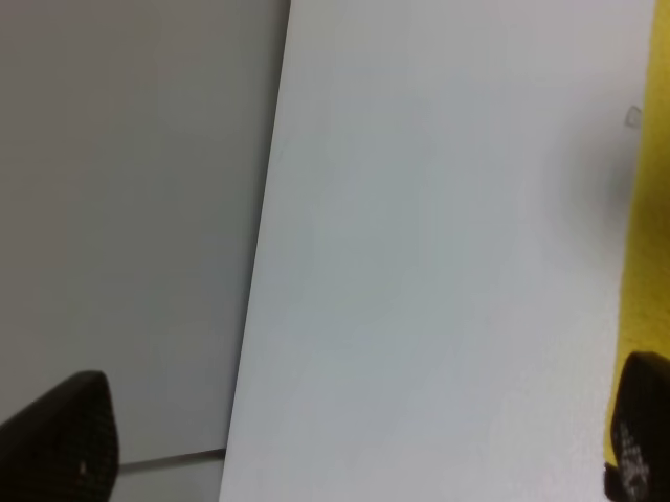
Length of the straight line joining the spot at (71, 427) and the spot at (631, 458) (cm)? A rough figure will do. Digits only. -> 10
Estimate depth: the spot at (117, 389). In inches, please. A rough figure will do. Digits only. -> 17
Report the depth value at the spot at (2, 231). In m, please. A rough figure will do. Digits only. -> 0.36
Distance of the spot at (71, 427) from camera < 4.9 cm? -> No.
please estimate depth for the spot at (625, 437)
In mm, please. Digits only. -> 120
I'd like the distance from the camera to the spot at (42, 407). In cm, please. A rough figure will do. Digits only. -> 10
